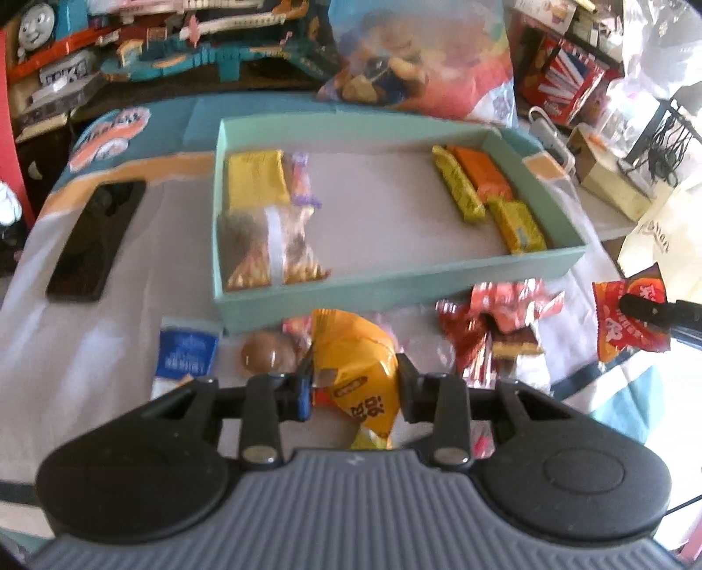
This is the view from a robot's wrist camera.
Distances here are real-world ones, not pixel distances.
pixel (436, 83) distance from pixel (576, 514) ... 0.583 metres
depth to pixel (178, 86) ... 0.455 metres
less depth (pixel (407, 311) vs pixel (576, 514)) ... pixel (576, 514)
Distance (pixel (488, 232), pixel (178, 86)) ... 0.575 metres
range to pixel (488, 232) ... 0.361 metres
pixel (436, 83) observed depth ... 0.467 metres
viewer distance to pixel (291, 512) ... 0.044 metres
